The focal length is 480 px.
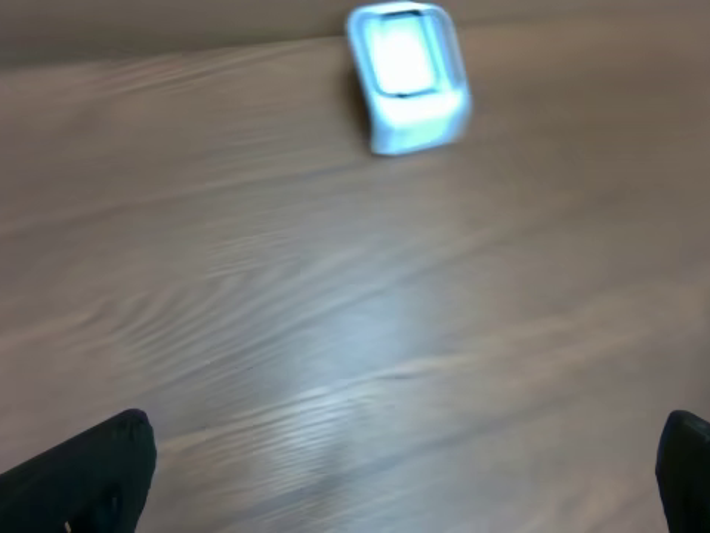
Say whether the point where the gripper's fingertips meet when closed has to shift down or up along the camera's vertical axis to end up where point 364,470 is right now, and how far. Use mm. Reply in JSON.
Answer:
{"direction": "down", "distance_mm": 139}

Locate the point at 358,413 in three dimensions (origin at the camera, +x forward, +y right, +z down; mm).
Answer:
(422, 4, 129)

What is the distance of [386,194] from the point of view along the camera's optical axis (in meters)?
0.496

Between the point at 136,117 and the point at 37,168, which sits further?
the point at 136,117

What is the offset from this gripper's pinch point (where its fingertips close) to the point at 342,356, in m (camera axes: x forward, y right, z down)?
(0.341, -0.018, 0.047)

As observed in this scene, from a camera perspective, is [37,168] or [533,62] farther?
[533,62]

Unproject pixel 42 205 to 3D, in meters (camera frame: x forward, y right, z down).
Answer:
(0.448, -0.275, -0.054)

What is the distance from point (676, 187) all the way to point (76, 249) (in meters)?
0.650

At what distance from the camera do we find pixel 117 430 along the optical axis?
8.9 cm

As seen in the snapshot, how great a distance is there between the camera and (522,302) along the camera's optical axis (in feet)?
1.561

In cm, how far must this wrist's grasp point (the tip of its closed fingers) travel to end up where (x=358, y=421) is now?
34.0

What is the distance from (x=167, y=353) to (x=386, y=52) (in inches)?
13.24

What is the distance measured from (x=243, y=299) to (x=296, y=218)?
0.094 meters

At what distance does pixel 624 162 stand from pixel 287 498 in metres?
0.518

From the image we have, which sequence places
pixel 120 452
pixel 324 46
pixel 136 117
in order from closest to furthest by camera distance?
pixel 120 452, pixel 136 117, pixel 324 46

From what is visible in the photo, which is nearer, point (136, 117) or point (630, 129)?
point (136, 117)

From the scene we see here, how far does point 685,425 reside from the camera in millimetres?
77

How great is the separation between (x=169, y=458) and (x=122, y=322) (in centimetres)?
12.0

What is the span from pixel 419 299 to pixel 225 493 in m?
0.234

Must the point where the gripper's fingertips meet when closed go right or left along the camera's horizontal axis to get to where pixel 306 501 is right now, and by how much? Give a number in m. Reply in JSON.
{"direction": "left", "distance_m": 0.046}

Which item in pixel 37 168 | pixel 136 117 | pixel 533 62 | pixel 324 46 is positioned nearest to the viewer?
pixel 37 168

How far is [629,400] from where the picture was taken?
0.456 meters

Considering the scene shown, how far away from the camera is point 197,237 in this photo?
0.455m

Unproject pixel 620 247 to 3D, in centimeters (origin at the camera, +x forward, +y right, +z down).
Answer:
(51.3, 29.7, -2.1)

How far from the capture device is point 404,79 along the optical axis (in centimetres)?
46.1

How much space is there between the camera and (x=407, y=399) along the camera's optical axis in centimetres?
43.0

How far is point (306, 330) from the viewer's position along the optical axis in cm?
44.0
